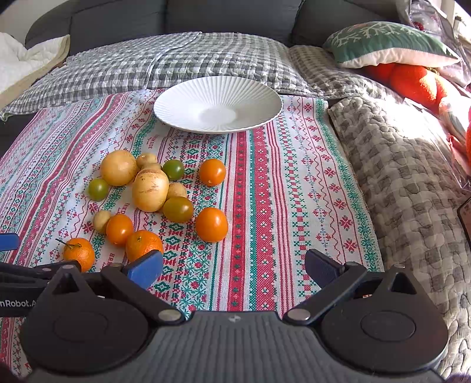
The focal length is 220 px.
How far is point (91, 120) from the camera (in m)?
0.359
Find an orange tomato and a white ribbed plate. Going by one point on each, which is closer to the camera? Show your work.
Orange tomato: at (211, 226), depth ~ 20.4 cm
White ribbed plate: at (213, 104), depth ~ 37.8 cm
Comparison: 20.4 < 37.8
Closer: orange tomato
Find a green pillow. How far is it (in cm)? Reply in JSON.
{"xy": [373, 43], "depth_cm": 33.7}
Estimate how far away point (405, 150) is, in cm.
24.0
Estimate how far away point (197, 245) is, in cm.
21.8
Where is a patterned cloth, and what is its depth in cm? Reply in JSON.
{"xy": [288, 196], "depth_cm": 25.5}
